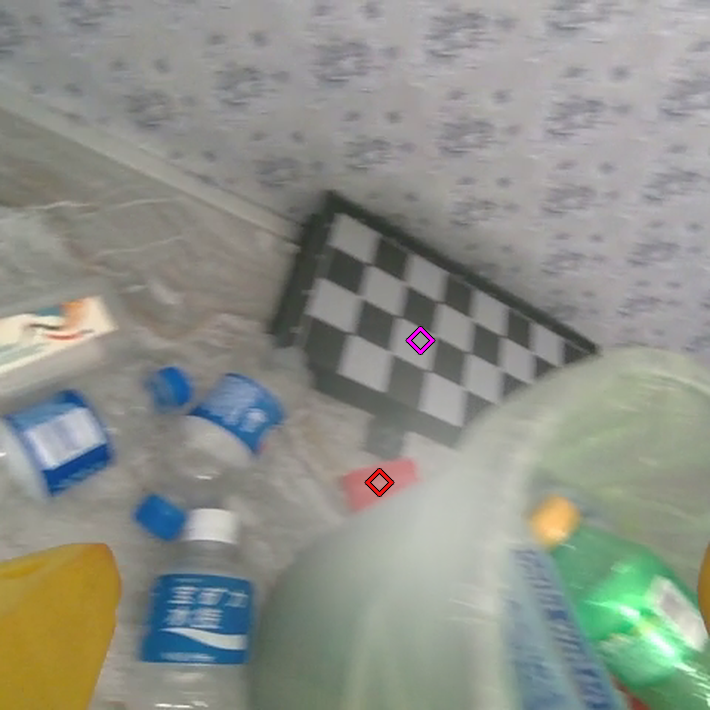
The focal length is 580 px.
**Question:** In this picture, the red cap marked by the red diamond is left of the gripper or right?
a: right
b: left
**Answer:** b

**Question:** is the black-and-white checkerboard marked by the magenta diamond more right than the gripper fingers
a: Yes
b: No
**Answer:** a

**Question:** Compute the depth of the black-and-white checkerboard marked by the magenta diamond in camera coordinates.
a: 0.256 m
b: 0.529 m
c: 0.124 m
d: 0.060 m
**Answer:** b

